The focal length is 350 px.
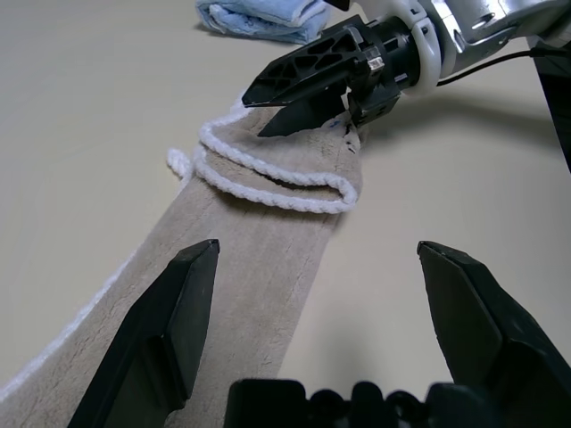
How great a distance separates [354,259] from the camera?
0.224 metres

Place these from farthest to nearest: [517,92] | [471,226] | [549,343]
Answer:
[517,92], [471,226], [549,343]

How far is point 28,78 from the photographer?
38.5cm

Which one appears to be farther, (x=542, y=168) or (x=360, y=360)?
(x=542, y=168)

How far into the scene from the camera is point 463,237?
0.236 m

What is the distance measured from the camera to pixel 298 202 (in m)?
0.216

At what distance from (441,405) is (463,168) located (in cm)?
26.8

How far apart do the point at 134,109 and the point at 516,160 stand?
0.353 meters

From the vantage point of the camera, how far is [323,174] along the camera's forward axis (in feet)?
0.737

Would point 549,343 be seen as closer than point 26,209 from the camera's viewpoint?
Yes

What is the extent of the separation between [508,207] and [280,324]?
19.1 cm

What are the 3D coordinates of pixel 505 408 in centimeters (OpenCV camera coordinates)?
(4.7, 4.1, 7.4)

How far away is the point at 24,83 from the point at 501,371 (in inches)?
19.11

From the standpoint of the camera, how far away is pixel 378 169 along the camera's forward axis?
283 mm

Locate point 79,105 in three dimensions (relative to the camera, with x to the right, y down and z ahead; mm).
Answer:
(-205, -112, 346)

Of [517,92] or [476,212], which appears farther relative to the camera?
[517,92]

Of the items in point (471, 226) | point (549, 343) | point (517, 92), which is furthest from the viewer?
point (517, 92)

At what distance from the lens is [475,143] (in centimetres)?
30.9

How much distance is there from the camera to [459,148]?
0.304m

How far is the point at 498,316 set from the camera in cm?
7.7

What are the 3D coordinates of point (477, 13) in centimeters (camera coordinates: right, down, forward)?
(12.5, -13.1, 22.2)

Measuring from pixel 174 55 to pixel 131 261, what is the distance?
1.023ft

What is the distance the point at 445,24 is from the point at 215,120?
165 mm
